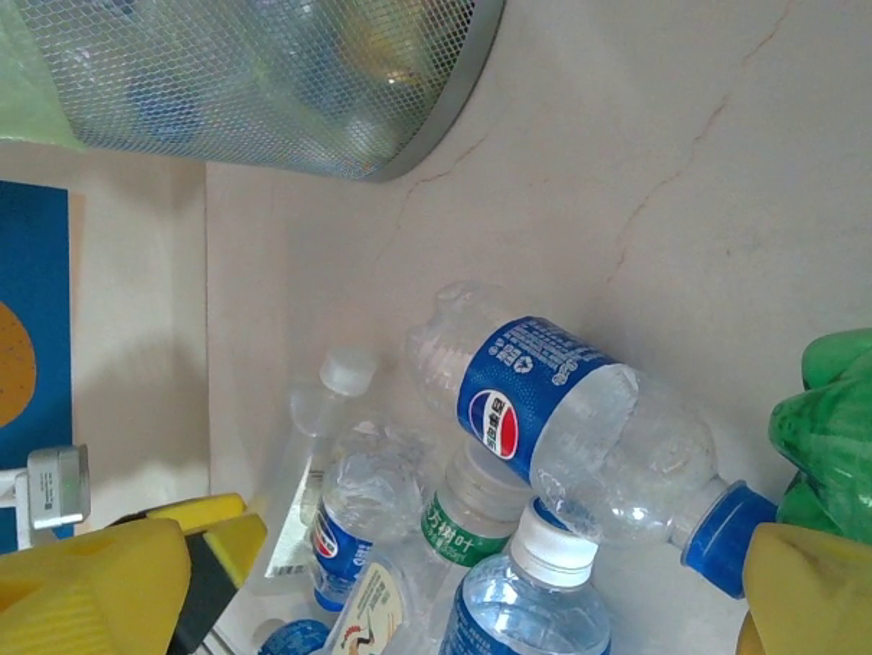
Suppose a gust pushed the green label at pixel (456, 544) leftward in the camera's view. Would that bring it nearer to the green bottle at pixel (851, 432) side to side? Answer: No.
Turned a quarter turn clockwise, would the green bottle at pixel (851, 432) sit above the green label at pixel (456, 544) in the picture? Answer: No.
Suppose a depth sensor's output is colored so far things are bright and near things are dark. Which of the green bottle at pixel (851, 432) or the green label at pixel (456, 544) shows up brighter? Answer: The green label.
